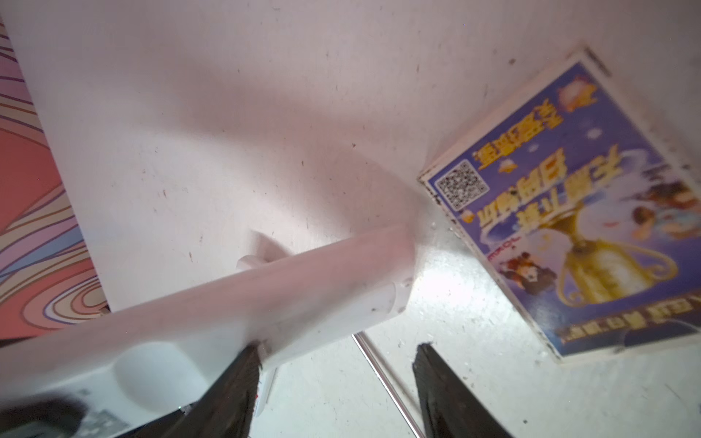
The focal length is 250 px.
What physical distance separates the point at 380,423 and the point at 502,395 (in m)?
0.095

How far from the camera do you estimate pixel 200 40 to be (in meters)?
0.161

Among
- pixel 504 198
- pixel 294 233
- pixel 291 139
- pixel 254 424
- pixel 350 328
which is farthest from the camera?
pixel 254 424

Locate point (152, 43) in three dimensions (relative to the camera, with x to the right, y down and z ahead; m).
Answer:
(-0.140, -0.125, 0.185)

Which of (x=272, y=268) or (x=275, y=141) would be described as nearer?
(x=272, y=268)

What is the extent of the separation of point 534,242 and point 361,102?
0.301 feet

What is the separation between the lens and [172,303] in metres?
0.083

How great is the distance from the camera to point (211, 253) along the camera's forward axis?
9.08 inches

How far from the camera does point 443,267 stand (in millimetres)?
126

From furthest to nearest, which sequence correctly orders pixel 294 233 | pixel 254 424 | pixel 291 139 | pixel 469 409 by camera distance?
pixel 254 424
pixel 294 233
pixel 291 139
pixel 469 409

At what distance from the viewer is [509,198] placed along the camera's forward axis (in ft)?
0.287

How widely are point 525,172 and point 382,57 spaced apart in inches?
2.92

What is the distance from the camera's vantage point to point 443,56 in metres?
0.100

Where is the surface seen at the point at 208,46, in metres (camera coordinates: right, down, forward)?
(-0.083, -0.104, 0.159)

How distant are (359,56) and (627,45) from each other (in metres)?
0.091

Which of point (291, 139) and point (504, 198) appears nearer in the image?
point (504, 198)

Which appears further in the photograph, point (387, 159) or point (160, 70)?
point (160, 70)

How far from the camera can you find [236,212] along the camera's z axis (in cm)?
19.5

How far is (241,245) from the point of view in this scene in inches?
8.03

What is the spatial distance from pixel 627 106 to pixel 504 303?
82 mm

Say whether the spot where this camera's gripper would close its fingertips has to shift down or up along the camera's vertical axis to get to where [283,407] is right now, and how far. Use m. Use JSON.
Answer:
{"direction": "down", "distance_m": 0.131}

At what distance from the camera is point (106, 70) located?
0.228 metres

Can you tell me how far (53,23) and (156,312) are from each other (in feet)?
1.190

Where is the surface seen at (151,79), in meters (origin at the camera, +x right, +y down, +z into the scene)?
(-0.150, -0.106, 0.199)

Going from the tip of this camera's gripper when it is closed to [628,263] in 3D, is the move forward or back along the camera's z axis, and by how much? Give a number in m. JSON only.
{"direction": "back", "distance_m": 0.017}

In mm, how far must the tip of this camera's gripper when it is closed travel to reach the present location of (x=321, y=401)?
155

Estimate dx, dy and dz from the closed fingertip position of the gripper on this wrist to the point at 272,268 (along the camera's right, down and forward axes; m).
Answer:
(-0.024, -0.032, 0.001)
